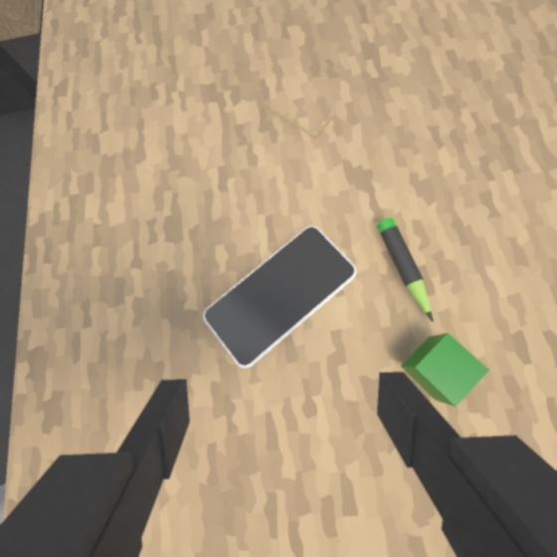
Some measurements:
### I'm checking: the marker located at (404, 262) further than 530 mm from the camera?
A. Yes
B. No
B

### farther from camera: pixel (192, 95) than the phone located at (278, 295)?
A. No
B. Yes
B

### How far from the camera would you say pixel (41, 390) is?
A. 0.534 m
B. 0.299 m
B

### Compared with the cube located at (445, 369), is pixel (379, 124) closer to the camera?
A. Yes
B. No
B

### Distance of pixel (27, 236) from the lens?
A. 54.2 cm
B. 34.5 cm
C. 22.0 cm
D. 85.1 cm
B

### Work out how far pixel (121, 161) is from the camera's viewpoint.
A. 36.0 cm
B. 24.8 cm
A

